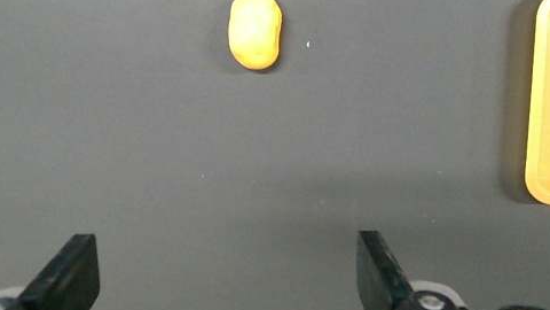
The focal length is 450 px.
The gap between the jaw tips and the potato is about 372 mm.
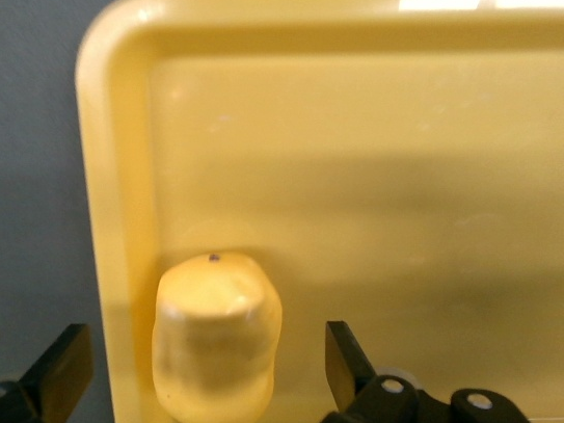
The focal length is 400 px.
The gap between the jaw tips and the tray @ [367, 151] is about 123 mm.
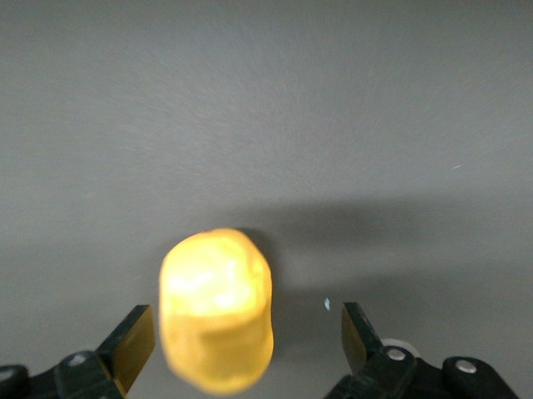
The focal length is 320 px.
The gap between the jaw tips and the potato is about 20 mm.
